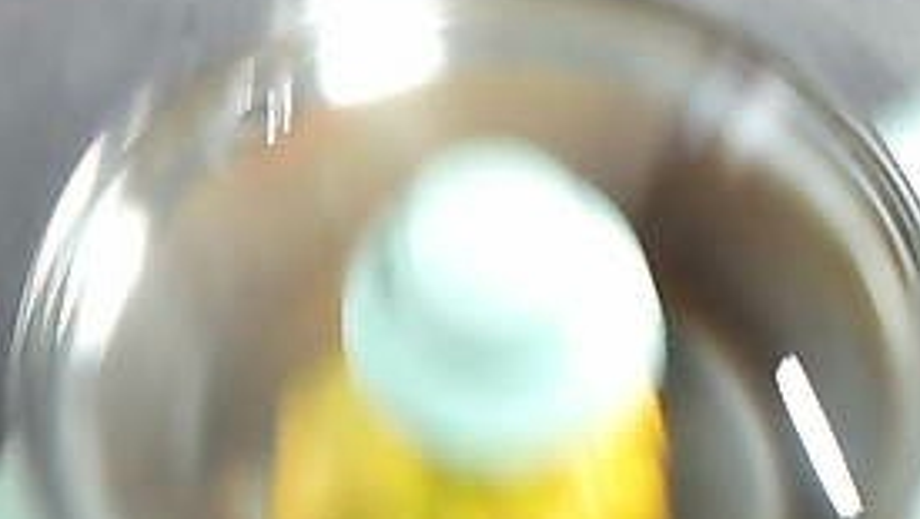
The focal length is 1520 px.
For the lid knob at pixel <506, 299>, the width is 46 mm.
